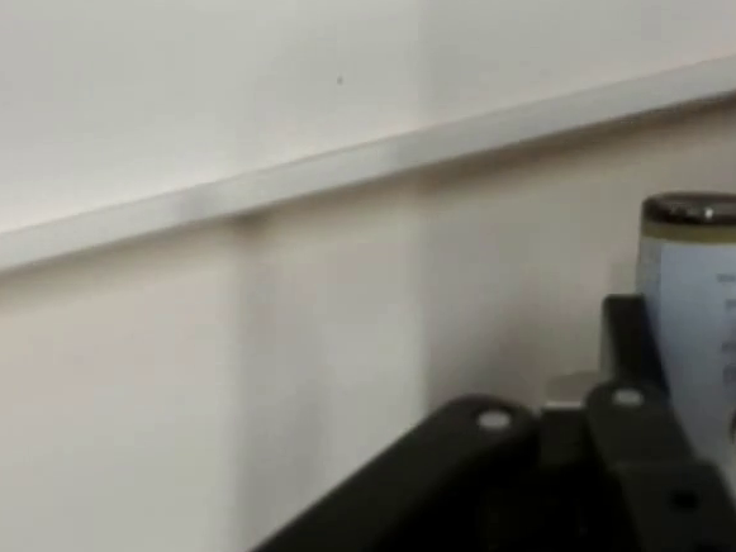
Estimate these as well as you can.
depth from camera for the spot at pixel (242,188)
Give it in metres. 0.194 meters.
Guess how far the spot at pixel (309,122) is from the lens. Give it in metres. 0.194 meters.
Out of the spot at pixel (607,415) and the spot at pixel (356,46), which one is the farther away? The spot at pixel (356,46).
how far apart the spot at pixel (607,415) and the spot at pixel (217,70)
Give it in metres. 0.113 meters.
